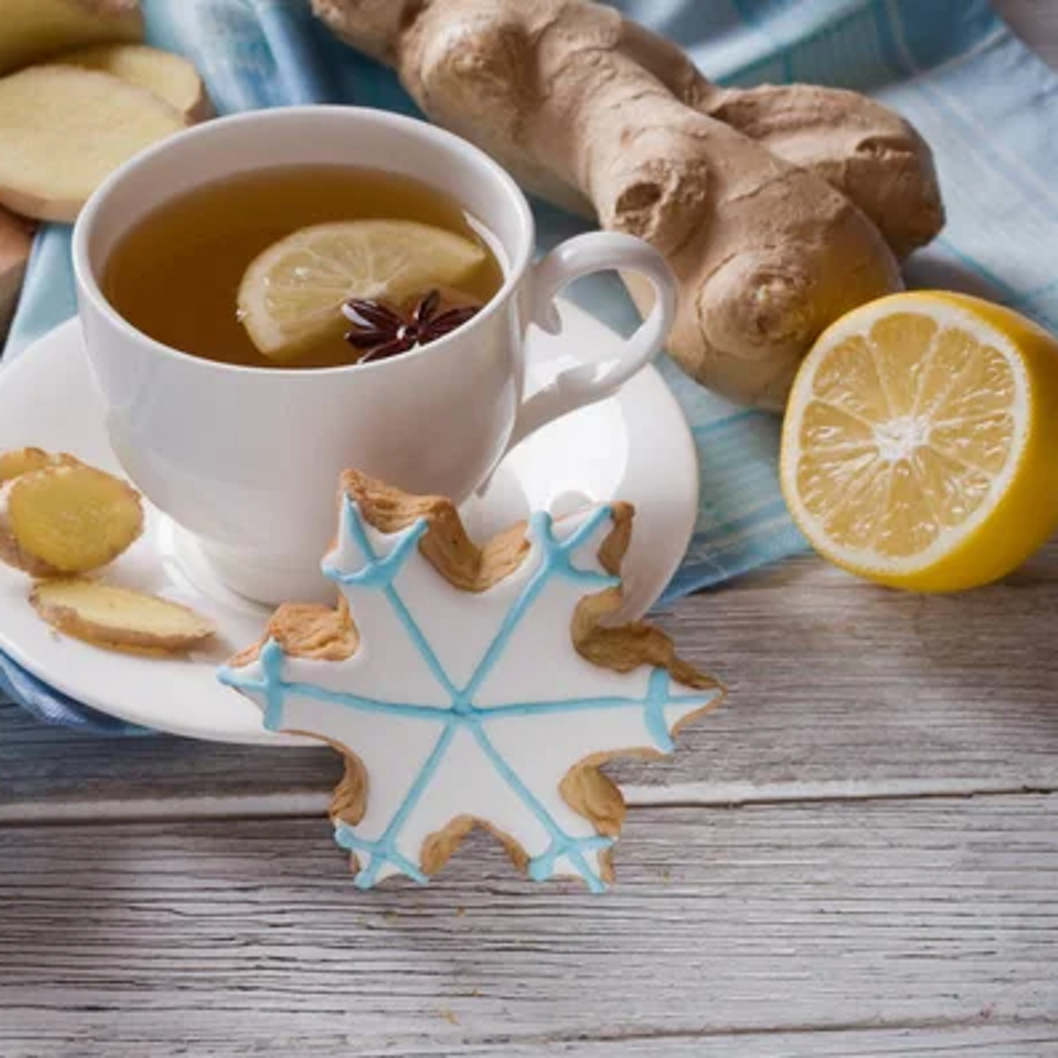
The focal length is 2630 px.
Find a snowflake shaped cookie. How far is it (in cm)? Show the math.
Location: (473, 686)
Endpoints: (275, 616), (670, 750)
Size in the image = √((670 − 275)² + (750 − 616)²) = 417 px
Physical size ≈ 7.3 cm
Distance from the camera = focal length × physical size ÷ size in the image = 2630 × 7.3 ÷ 417 = 46.0 cm
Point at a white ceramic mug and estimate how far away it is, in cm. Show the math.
Location: (337, 417)
Endpoints: (107, 422), (656, 257)
Size in the image = √((656 − 107)² + (422 − 257)²) = 573 px
Physical size ≈ 10.7 cm
Distance from the camera = focal length × physical size ÷ size in the image = 2630 × 10.7 ÷ 573 = 49.1 cm
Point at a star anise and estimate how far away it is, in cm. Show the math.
Location: (401, 329)
Endpoints: (347, 331), (478, 310)
Size in the image = √((478 − 347)² + (331 − 310)²) = 133 px
Physical size ≈ 2.5 cm
Distance from the camera = focal length × physical size ÷ size in the image = 2630 × 2.5 ÷ 133 = 49.4 cm
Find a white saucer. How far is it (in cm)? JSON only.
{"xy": [174, 566], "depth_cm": 52.6}
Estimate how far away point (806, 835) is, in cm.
49.3
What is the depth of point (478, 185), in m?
0.51
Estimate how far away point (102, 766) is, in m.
0.51
